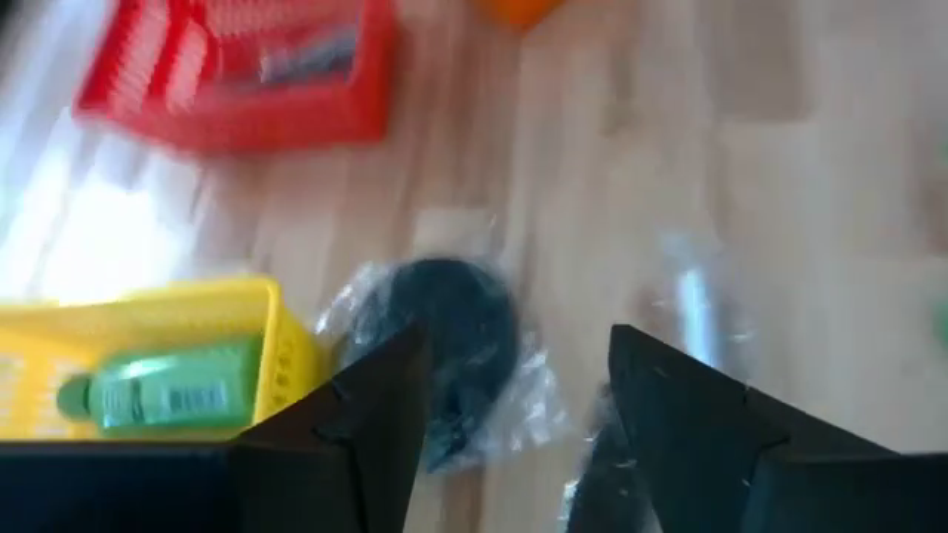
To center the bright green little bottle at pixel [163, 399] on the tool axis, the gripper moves 13 centimetres left and 6 centimetres down.
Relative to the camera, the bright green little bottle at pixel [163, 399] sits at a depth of 19 centimetres.
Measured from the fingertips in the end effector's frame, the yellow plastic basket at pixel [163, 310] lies 13 centimetres left, 2 centimetres down and 7 centimetres forward.
